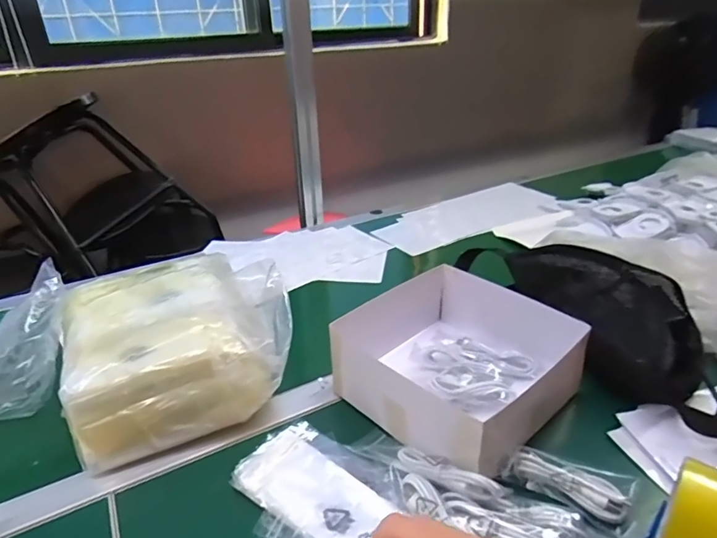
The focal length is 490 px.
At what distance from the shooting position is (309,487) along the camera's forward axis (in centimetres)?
44.2

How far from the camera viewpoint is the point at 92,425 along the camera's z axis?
455 millimetres

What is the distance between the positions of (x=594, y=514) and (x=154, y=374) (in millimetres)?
420

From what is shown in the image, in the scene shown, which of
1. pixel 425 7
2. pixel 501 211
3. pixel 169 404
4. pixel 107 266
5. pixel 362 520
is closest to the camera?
pixel 362 520

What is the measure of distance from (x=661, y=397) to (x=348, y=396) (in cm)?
33.3

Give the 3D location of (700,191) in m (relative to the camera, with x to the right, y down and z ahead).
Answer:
(0.616, -0.140, 0.879)

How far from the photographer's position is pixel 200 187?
2.12m

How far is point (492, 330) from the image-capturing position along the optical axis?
2.008ft

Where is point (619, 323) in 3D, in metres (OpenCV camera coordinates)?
(0.313, 0.065, 0.586)

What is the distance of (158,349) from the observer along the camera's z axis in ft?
1.59

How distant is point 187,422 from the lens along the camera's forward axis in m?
0.49

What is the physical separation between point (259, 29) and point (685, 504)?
1.83m

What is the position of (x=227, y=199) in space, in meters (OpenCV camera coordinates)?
(-0.582, -0.310, 2.170)

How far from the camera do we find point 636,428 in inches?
19.75

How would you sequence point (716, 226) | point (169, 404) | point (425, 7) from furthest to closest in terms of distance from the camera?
1. point (425, 7)
2. point (716, 226)
3. point (169, 404)

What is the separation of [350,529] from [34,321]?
0.41 metres

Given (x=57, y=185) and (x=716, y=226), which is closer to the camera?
(x=716, y=226)

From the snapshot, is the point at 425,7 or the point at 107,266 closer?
the point at 107,266

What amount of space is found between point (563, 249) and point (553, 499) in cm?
35.1

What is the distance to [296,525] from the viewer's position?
41.7 centimetres

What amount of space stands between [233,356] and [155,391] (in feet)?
0.26

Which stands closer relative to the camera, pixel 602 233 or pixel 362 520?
pixel 362 520

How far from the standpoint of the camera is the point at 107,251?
152.4cm
